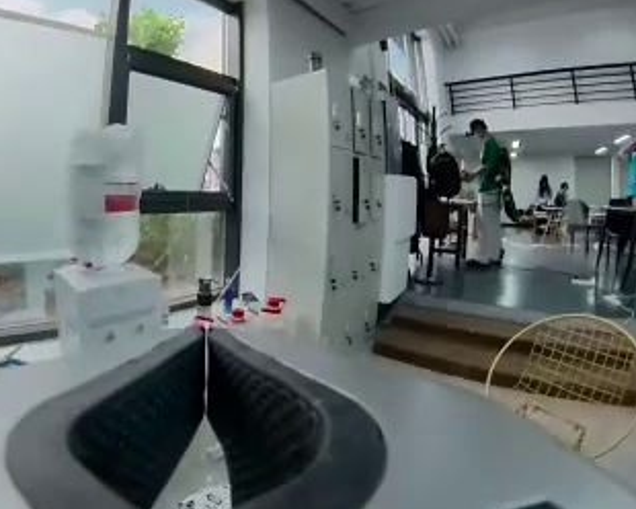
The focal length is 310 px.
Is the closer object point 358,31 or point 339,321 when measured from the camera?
point 339,321

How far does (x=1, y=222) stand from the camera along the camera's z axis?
0.895 meters

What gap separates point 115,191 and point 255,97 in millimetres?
1348

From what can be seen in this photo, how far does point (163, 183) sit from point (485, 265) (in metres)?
3.823

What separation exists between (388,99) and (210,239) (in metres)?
1.805

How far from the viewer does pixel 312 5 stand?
197.3 cm

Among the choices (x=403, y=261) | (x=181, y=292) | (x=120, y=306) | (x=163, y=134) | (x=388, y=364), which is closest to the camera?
(x=120, y=306)

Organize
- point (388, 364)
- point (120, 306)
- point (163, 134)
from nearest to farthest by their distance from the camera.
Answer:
1. point (120, 306)
2. point (163, 134)
3. point (388, 364)

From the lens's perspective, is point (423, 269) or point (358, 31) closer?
point (358, 31)

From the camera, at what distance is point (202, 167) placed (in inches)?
72.16

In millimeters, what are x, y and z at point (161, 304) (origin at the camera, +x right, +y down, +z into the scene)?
(-521, 194, 989)

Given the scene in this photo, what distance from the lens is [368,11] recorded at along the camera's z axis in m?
2.411

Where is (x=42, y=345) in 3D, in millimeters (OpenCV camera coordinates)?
(-1173, 497, 1053)

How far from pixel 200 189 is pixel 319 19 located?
70.60 inches

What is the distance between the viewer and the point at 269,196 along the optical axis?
1891mm

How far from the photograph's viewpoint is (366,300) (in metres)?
2.324

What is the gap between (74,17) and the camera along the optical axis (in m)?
0.898

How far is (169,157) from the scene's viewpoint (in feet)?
5.231

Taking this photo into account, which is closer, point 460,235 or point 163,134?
point 163,134

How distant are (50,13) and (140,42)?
21.16 inches

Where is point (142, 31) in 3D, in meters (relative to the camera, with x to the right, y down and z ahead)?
(-0.927, -1.247, 1.248)

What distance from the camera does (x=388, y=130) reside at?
241.7 cm

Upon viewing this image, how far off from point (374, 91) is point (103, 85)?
5.977 feet
